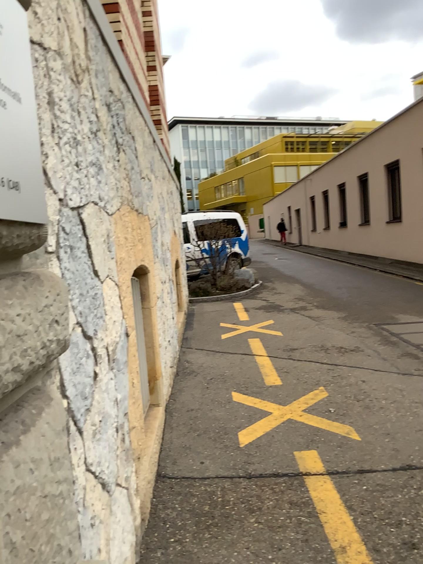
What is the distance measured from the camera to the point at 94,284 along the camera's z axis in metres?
1.66

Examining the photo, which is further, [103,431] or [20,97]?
[103,431]

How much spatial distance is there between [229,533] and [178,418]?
140 cm

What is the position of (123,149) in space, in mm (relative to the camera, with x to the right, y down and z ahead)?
(-490, -708, 2635)

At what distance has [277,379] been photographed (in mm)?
4301

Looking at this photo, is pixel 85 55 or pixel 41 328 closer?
pixel 41 328

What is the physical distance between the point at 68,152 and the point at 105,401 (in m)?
0.96

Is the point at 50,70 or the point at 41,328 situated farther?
the point at 50,70

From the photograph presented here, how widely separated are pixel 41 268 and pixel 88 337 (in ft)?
2.05

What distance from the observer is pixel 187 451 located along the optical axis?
3.01 metres

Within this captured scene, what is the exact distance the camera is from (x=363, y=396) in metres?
3.75

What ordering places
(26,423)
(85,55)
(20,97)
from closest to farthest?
(20,97) < (26,423) < (85,55)

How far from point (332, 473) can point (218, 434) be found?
86 centimetres

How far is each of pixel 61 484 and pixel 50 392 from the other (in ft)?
0.58

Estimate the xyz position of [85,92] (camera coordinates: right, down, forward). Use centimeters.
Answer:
(-46, -68, 174)

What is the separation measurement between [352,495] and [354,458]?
1.32ft

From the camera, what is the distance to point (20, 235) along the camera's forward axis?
2.71ft

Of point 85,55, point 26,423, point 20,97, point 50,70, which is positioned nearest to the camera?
point 20,97

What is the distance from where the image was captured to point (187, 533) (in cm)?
217

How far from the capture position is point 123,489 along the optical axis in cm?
175

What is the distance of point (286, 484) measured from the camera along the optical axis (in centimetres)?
261

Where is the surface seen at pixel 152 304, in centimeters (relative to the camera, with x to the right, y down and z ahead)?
(-41, 20, 328)

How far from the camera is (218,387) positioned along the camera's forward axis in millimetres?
4184
